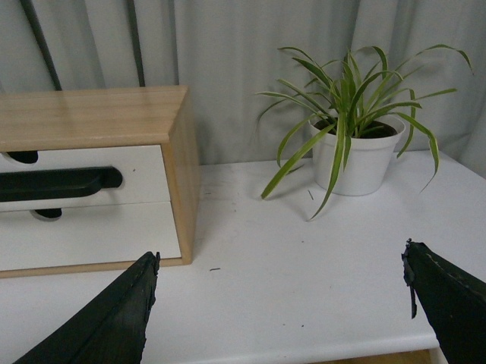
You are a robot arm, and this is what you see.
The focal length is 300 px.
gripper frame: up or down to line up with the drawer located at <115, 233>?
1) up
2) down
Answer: 2
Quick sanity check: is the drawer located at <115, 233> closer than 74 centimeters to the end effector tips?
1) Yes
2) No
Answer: 1
